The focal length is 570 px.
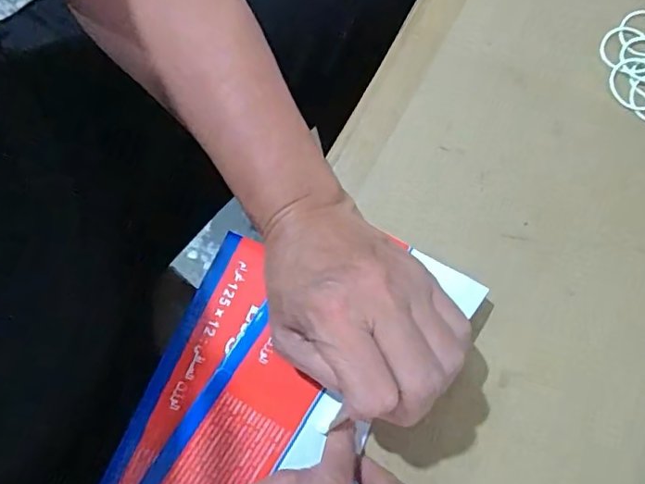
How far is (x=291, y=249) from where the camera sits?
0.918 feet

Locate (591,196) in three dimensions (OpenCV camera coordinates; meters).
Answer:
(0.163, -0.027, 0.333)

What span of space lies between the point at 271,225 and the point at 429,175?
0.111 m

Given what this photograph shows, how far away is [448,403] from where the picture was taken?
0.309 metres

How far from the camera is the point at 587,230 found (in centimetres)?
32.8

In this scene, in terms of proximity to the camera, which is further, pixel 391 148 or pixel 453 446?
pixel 391 148

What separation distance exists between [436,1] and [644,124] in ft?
0.513

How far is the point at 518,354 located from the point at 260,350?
14.3cm

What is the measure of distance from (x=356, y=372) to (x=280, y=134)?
13.5cm

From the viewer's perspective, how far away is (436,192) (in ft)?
1.128

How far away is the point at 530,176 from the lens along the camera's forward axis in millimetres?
340

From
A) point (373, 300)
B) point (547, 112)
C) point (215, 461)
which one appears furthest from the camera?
point (547, 112)

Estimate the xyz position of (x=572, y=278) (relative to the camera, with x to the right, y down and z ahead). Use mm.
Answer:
(145, 21, 322)

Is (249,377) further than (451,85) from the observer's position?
No

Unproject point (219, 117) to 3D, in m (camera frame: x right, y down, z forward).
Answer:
(-0.054, -0.066, 0.299)

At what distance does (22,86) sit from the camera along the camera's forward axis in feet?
1.096

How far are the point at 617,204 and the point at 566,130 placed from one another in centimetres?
5.5

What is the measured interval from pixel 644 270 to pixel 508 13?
0.619ft

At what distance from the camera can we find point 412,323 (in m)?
0.248

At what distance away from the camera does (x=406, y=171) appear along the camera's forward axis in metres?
0.348

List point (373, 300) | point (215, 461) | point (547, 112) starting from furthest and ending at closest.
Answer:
point (547, 112)
point (215, 461)
point (373, 300)

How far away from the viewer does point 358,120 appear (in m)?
0.356
